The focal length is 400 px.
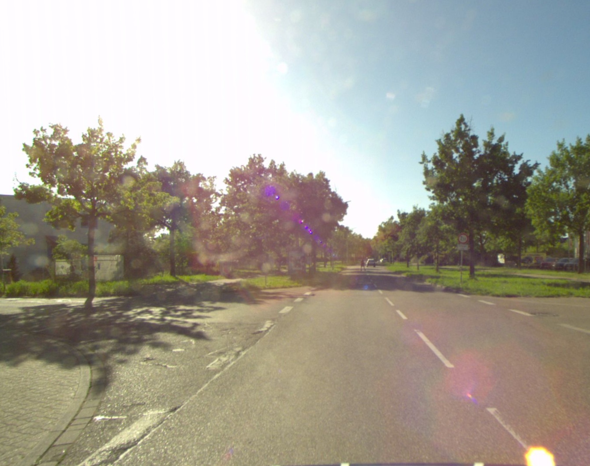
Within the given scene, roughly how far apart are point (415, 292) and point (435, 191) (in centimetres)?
1001

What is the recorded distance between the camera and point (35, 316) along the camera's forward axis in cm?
1337

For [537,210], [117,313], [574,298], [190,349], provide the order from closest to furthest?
1. [190,349]
2. [117,313]
3. [574,298]
4. [537,210]

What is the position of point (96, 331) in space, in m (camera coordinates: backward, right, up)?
(-10.21, -4.74, -2.45)

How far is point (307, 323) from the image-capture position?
33.4 ft

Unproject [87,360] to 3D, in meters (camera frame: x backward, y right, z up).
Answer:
(-7.41, -3.61, -2.30)

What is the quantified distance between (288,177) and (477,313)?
2327 cm

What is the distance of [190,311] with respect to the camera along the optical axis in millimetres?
13099

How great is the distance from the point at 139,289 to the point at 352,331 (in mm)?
14095

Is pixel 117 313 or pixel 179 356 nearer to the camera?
pixel 179 356

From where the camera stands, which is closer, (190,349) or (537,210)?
(190,349)

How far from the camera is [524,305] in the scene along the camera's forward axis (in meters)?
13.8

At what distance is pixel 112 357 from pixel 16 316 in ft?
26.2

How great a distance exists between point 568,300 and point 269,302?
12043mm

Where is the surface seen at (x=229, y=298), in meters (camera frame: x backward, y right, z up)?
(-17.74, -2.76, -2.91)

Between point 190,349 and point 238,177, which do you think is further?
point 238,177

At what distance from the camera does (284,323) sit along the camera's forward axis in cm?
1034

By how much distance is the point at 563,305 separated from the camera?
13560mm

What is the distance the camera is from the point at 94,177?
63.1ft

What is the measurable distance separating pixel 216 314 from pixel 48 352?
479cm

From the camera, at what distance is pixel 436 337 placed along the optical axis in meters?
7.80

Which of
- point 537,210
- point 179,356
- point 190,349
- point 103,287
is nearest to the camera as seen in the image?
point 179,356

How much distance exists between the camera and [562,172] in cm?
3008
